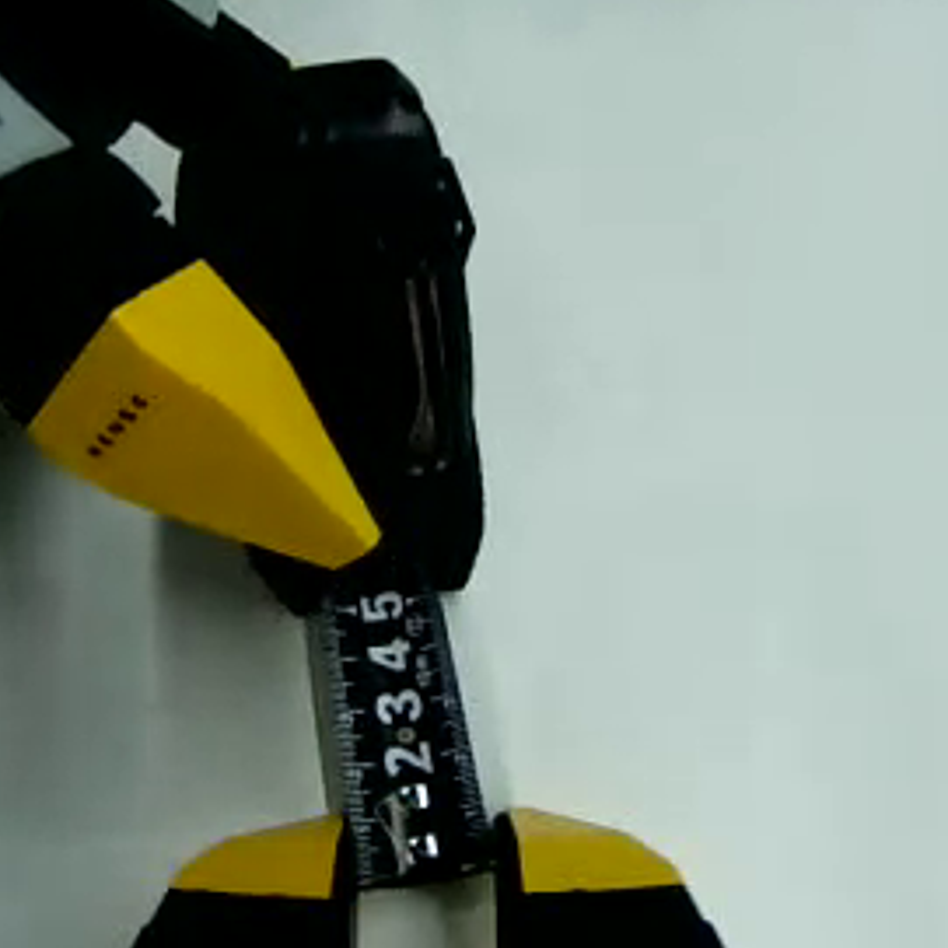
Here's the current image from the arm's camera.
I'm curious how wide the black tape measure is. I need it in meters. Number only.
0.024

